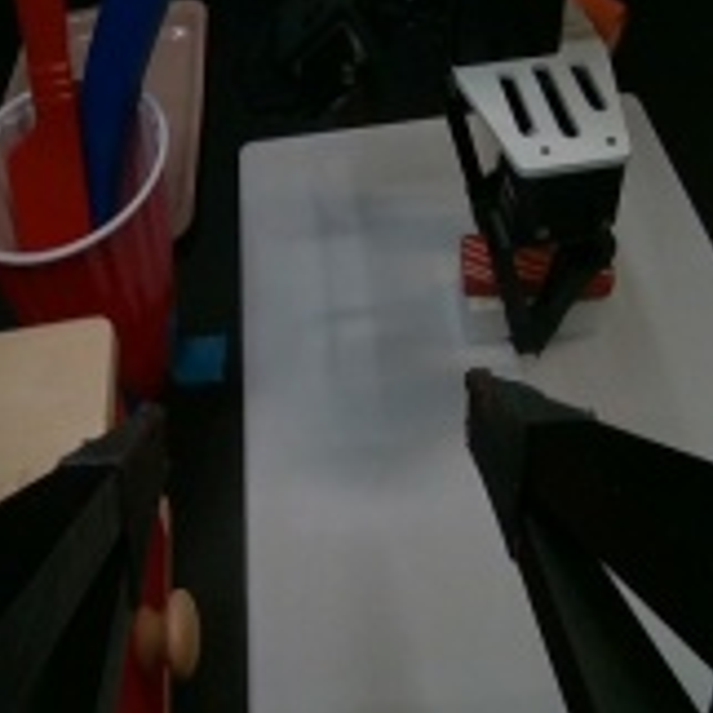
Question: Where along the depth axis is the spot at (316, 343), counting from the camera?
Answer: 39.2 centimeters

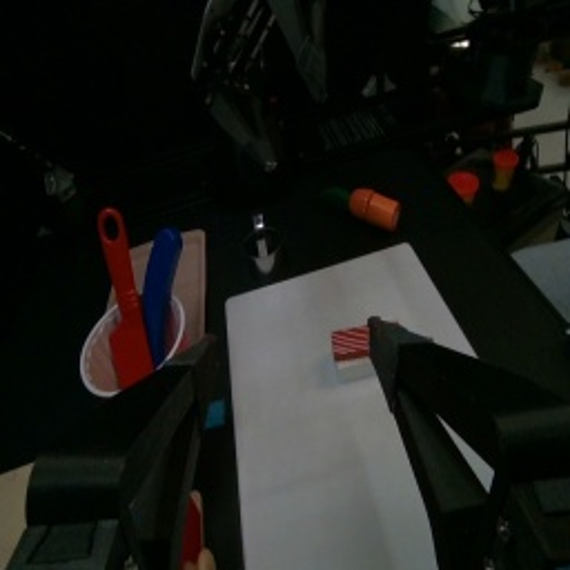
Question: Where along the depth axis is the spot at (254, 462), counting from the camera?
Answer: 36.3 centimeters

